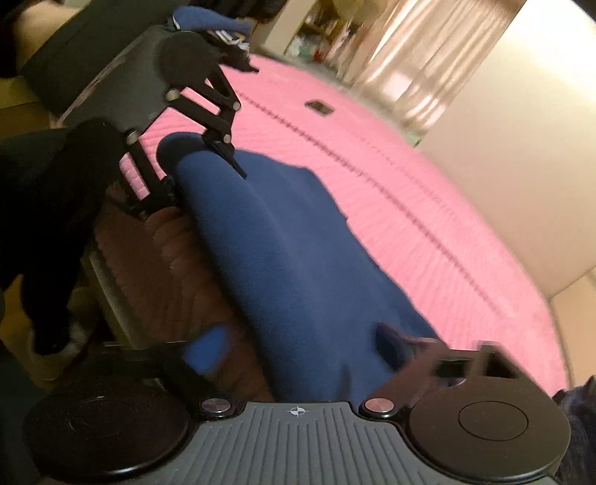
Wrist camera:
**How far does the point at (235, 435) sit from the point at (157, 86) (centimetres)? Round it. Return JSON.**
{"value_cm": 18}

**Determine the distance from the point at (488, 157) to the point at (233, 39). Answer in centimetres. Round it. Return JSON.**
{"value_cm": 118}

**I'm wondering how far the point at (416, 253) is from the point at (417, 274). Answer in centimetres. Round it. Return JSON.**
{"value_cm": 5}

**Distance of the point at (416, 253) from the lens (centimetres)? Round it. Return JSON.**
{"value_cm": 42}

**is the point at (157, 86) more distant from the lens than the point at (259, 95)
Return JSON.**
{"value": false}

**How far into the scene is the point at (488, 157), counting from the camera (centimetres)? Round it. Return JSON.**
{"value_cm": 102}

**I want to know how far the point at (417, 274) is from the camera. Answer in centimetres. Round it. Return JSON.**
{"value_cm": 38}

